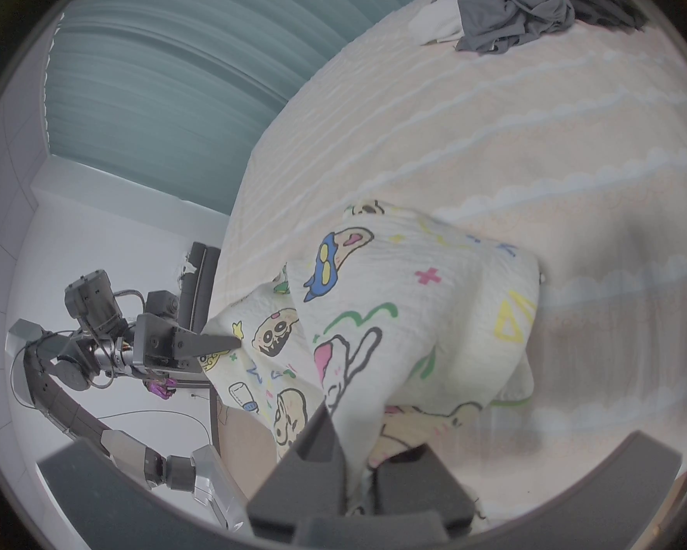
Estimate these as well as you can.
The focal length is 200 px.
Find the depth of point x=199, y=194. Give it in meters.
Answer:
1.920 meters.
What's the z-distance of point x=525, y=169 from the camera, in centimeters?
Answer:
10.9 centimeters.
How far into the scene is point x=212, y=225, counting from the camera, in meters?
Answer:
2.174 meters.
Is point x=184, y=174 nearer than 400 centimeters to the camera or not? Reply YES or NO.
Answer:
YES.
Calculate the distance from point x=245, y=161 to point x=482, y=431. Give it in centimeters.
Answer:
219.6 centimeters.
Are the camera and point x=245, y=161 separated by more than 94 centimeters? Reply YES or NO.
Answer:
YES.
